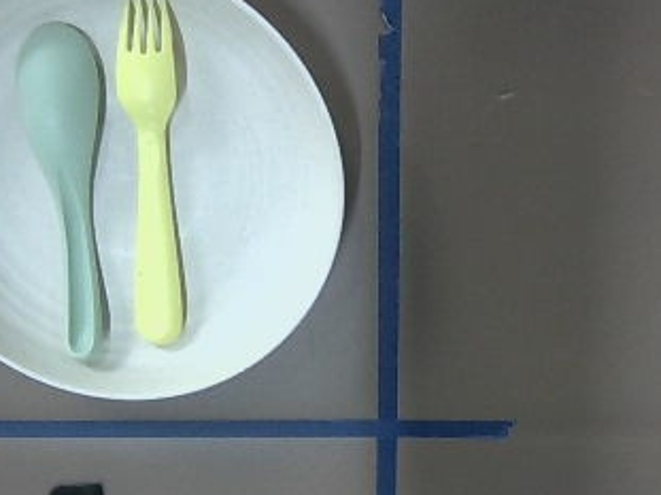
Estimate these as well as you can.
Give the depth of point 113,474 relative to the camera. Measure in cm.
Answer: I'd say 50.4 cm.
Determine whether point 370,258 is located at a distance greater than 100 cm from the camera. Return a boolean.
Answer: false
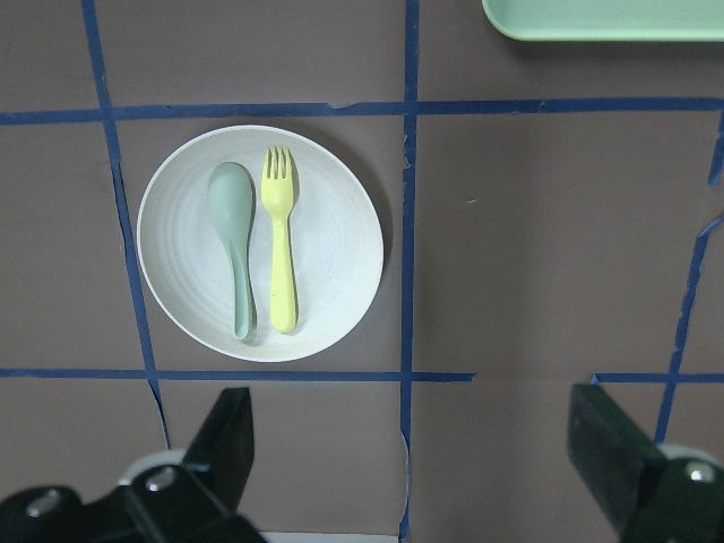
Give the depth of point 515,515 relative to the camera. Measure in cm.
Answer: I'd say 53.3 cm.
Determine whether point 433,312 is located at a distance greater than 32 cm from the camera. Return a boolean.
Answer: true
